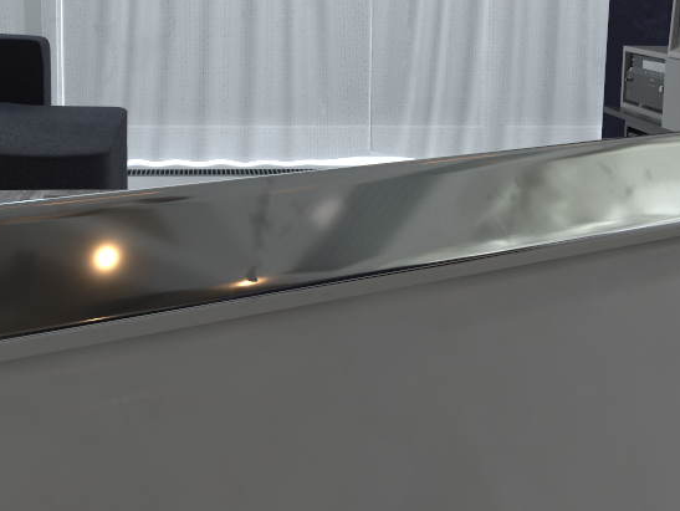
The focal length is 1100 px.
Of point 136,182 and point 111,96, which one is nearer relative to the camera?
point 136,182

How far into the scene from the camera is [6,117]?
2883 millimetres

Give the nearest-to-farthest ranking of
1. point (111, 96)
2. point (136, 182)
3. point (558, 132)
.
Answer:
1. point (136, 182)
2. point (111, 96)
3. point (558, 132)

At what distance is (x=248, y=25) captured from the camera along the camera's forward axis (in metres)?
3.87

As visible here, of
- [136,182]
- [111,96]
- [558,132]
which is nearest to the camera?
[136,182]

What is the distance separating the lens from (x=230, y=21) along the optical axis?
3.92m

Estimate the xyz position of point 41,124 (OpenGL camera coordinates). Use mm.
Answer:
(-783, 339, -2838)

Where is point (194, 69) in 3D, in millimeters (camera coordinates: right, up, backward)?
(-527, 672, -3920)

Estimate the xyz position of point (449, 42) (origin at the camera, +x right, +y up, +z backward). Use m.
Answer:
(0.41, 0.79, -4.05)

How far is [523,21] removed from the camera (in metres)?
4.07

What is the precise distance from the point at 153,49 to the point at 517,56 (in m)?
1.36

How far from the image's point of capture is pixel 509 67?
4049 millimetres

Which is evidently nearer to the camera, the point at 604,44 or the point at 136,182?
the point at 136,182

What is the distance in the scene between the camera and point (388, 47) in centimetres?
401

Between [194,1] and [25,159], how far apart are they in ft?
5.06

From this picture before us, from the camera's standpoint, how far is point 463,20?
400cm

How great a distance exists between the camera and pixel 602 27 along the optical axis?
4.11 m

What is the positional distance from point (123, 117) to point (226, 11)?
0.96 metres

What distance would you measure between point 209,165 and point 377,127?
2.09 ft

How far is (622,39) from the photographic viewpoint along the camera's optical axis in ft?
13.4

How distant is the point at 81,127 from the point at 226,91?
1.20m

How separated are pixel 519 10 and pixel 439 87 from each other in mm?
412
